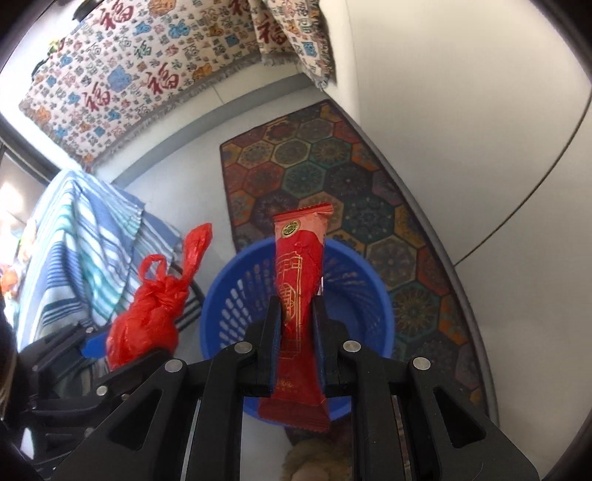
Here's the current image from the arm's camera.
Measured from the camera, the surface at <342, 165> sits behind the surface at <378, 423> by 0.587 m.
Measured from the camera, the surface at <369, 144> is 0.635 m away.
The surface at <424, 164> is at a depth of 0.339 m.
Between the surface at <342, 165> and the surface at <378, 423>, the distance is 0.661 m.
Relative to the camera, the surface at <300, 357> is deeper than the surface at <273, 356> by 0.023 m.
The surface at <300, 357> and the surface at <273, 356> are 0.029 m apart.
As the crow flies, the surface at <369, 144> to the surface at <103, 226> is 0.707 m.
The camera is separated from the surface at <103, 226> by 0.264 m.
